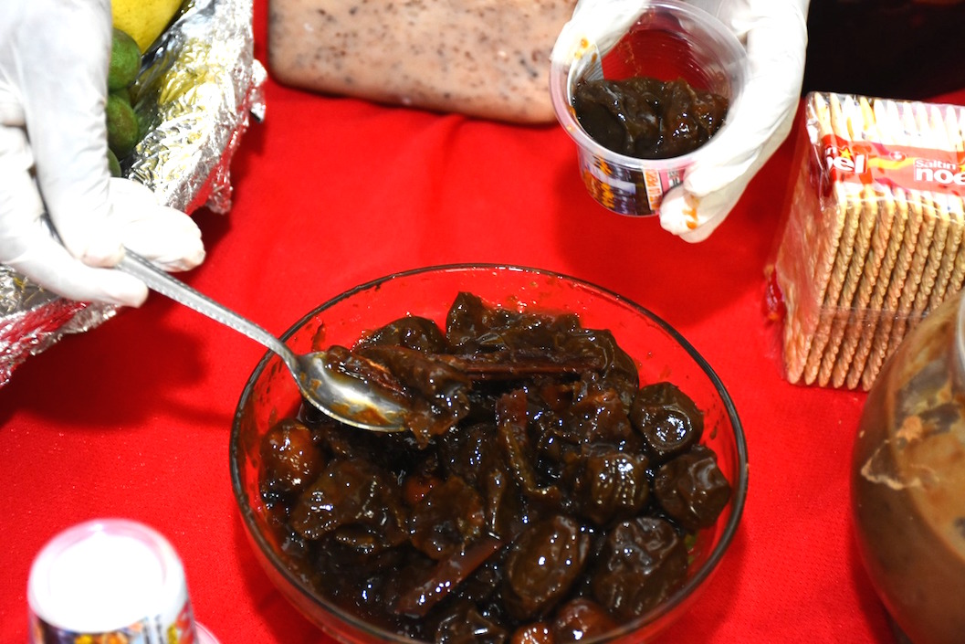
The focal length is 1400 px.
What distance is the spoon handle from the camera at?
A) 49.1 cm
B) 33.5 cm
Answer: A)
